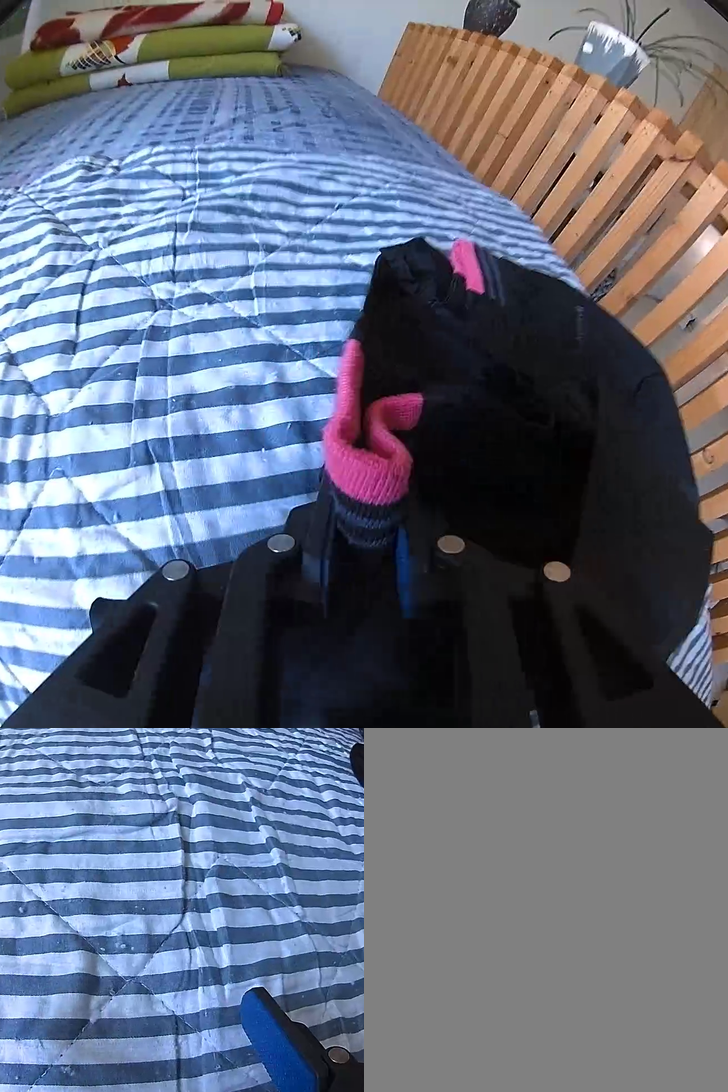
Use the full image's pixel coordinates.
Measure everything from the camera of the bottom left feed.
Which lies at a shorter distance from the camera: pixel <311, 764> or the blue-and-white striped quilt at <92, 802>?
the blue-and-white striped quilt at <92, 802>
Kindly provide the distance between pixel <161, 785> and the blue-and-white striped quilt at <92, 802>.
about 6.0 cm
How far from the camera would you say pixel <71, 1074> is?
about 12.8 cm
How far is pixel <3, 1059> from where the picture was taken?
about 12.1 cm
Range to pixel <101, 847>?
about 19.8 cm
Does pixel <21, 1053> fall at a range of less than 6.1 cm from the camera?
no
